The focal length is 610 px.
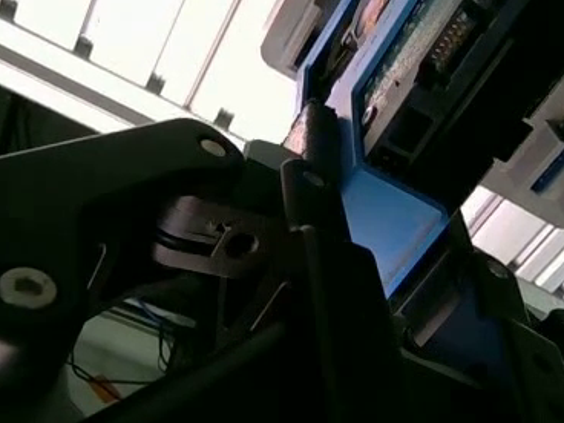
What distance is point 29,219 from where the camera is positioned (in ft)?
0.261

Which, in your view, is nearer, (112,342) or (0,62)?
(0,62)

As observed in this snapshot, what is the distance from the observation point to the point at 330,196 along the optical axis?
0.113 metres

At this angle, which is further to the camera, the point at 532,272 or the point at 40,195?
the point at 532,272

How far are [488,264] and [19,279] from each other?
0.088 meters

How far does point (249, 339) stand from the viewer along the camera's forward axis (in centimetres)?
8.2

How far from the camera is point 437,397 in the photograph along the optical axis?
85mm

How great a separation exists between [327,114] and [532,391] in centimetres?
9.0

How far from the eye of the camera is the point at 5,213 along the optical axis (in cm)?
7.9

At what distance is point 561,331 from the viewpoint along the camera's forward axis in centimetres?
11.5

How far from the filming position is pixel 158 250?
4.11 inches

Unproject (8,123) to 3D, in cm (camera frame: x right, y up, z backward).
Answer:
(-54.3, 17.6, -124.8)

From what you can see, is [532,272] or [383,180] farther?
[532,272]

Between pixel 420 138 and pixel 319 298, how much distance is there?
55 millimetres

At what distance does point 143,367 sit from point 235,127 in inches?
46.49

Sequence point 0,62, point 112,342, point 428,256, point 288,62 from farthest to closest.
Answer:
point 112,342 → point 0,62 → point 288,62 → point 428,256

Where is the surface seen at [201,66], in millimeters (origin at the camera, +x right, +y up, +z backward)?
(-41, 75, -320)

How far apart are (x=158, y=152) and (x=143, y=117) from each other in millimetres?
246

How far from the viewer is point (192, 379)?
0.072 meters

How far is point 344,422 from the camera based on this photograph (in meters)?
0.066

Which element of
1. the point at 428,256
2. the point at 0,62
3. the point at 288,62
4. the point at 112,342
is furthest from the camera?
the point at 112,342

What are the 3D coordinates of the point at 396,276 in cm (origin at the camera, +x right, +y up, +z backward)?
(2.6, -1.5, -13.5)

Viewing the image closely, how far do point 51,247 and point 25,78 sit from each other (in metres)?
0.284
